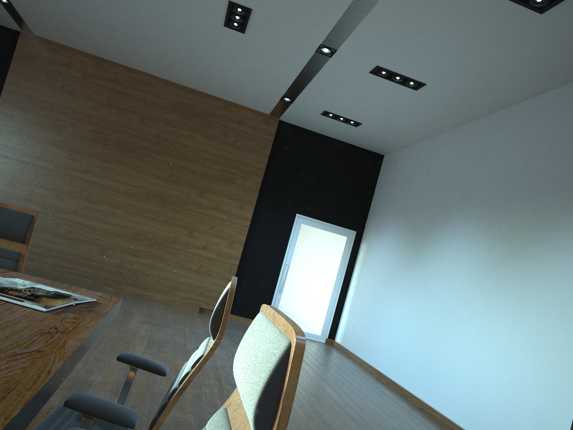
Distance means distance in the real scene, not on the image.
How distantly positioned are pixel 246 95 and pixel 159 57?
147 centimetres

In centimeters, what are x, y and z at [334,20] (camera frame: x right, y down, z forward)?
(49, -219, 500)

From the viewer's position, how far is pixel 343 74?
6232 millimetres

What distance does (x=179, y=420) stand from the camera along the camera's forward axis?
339 centimetres

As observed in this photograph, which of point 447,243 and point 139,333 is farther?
point 447,243

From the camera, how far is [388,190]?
874cm

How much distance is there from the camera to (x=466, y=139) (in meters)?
6.59

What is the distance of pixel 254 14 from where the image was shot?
17.5 feet

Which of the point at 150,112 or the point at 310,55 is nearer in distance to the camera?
the point at 310,55

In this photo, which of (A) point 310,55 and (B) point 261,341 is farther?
(A) point 310,55

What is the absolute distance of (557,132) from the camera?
4.92m

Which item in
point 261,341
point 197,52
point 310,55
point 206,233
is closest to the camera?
point 261,341

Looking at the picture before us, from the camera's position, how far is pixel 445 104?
631 cm

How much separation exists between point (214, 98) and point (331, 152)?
2328mm

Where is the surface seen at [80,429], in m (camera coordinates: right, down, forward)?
(-0.52, 0.48, 1.25)

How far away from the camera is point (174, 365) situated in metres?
4.76

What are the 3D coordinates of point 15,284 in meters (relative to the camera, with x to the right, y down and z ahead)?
(-1.17, 0.20, 2.14)

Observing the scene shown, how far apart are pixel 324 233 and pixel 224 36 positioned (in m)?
4.20

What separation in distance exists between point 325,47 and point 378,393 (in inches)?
163

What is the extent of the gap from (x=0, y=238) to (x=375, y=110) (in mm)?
5472

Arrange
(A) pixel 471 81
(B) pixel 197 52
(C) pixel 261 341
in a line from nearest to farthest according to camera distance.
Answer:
(C) pixel 261 341, (A) pixel 471 81, (B) pixel 197 52

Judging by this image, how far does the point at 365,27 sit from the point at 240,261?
492 cm

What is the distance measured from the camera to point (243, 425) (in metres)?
0.99
